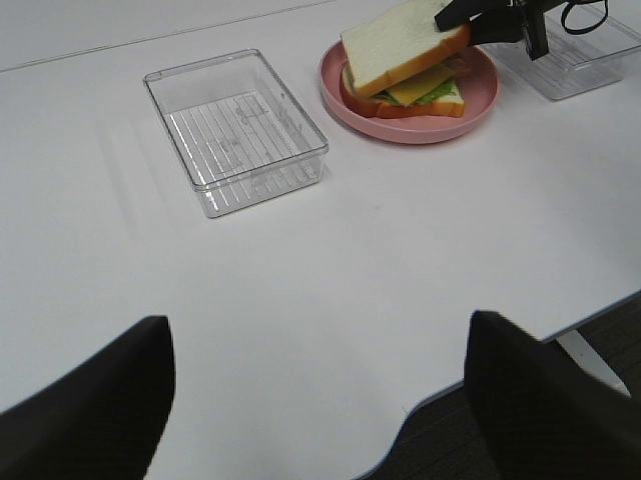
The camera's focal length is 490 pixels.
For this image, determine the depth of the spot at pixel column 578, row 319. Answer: 406 mm.
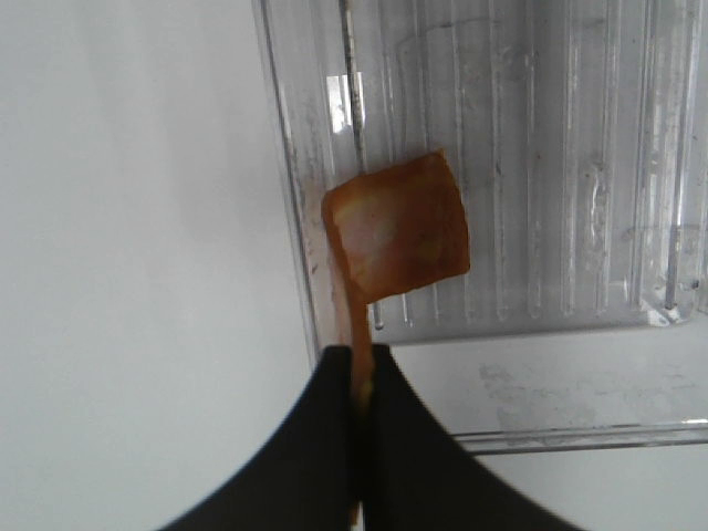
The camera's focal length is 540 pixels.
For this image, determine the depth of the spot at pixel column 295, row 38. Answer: 167 mm.
